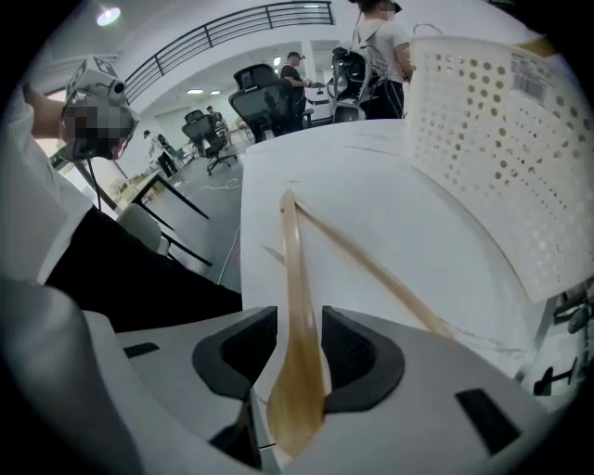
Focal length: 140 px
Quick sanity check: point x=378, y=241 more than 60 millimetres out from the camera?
yes
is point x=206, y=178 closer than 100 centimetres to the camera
no
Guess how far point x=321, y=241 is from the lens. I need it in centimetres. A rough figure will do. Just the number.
15
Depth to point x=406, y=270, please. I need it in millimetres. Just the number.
111
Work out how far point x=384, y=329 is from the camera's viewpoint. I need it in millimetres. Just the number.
62
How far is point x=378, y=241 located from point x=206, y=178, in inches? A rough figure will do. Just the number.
120
